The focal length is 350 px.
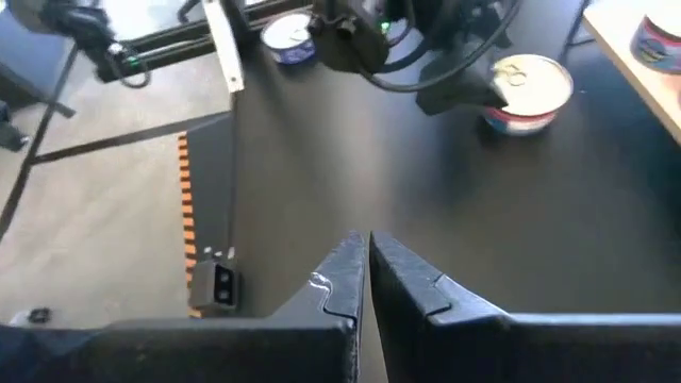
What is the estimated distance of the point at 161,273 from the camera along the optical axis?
1361 millimetres

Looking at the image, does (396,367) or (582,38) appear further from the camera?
(582,38)

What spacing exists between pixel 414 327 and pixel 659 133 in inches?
17.99

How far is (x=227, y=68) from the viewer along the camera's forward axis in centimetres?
54.4

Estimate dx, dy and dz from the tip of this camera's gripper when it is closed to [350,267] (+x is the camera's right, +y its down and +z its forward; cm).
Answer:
(-0.8, -0.1, -3.1)

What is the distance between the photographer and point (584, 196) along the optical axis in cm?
35.4

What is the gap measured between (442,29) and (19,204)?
7.280 feet

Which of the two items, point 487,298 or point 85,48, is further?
point 85,48

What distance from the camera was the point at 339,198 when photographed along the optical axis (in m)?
0.416

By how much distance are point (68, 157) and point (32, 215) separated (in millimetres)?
332

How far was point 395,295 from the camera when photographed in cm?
7.5

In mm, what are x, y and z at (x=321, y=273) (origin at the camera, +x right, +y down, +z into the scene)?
(-3, 18, 75)

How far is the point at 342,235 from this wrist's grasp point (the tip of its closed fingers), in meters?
0.284

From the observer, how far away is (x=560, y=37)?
0.458m

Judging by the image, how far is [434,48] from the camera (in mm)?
322

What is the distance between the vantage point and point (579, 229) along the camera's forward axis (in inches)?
13.38

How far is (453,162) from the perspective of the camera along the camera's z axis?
1.330 feet

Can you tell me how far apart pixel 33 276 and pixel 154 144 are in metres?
0.765

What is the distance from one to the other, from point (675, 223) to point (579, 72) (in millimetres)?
205

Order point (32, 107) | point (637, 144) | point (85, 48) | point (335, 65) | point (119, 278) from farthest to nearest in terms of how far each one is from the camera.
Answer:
point (32, 107) → point (119, 278) → point (85, 48) → point (637, 144) → point (335, 65)

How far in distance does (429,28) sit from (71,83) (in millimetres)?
2580

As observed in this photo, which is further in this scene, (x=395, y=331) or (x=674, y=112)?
(x=674, y=112)

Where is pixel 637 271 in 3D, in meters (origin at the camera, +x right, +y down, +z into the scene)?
(0.272, 0.075, 0.312)

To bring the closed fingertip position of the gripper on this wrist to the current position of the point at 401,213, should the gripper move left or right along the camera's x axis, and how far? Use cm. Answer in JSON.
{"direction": "right", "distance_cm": 6.1}

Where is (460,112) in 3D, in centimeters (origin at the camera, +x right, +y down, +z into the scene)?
(15.4, -9.8, 43.6)

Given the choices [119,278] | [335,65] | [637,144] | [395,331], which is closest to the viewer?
[395,331]

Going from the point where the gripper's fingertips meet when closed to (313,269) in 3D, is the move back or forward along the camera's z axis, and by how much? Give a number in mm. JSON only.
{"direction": "forward", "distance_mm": 271}
